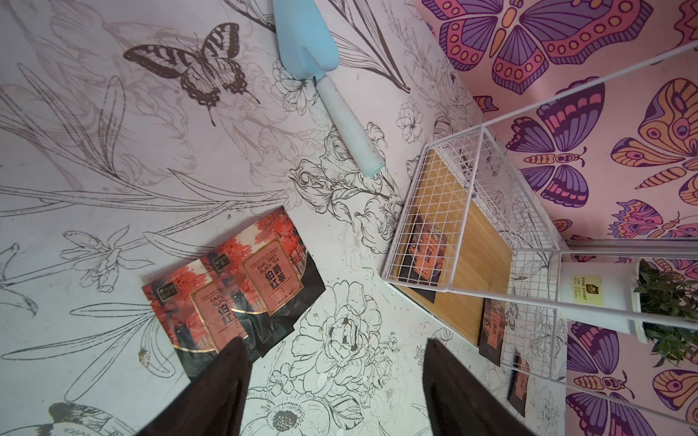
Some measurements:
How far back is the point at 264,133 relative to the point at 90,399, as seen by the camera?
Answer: 7.4 centimeters
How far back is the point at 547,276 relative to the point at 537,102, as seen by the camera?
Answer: 15.1 centimeters
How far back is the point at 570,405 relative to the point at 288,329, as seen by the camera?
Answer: 42.6 centimeters
